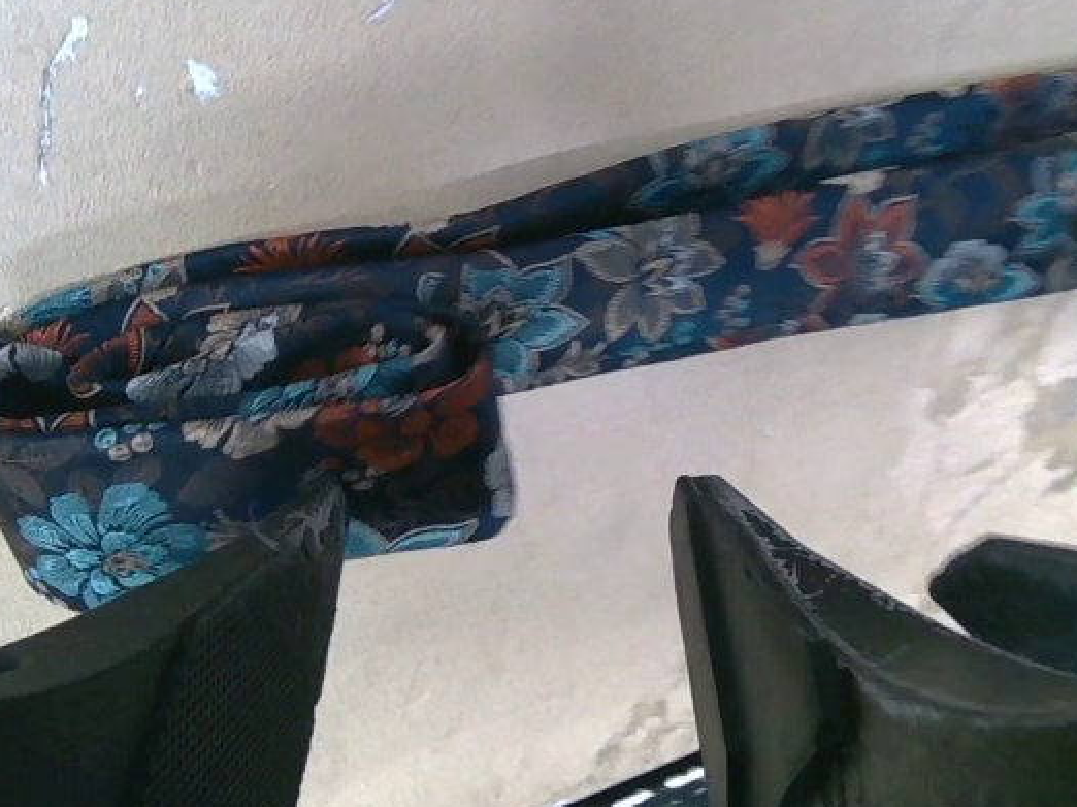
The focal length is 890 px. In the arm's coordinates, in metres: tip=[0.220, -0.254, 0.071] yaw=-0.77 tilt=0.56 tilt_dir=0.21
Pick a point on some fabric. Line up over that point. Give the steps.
Fabric: at (234, 368)
Going straight down, the gripper lands at: (512, 473)
Gap right in the image ≈ -0.044 m
Gap up in the image ≈ 0.016 m
Image right, in the arm's axes = (cos(yaw), sin(yaw)) = (cos(-0.77), sin(-0.77)) = (0.718, -0.696)
Image up, in the arm's axes = (-sin(yaw), cos(yaw)) = (0.696, 0.718)
Move = gap right × image right + gap up × image up = -0.044 × (0.718, -0.696) + 0.016 × (0.696, 0.718) = (-0.020, 0.042) m
Goal = tip + move = (0.220, -0.254) + (-0.020, 0.042) = (0.200, -0.212) m
Length of the move = √((-0.020)² + 0.042²) = 0.047 m
Lined up to begin with (within 0.02 m)? 0.047 ≥ 0.02, so no
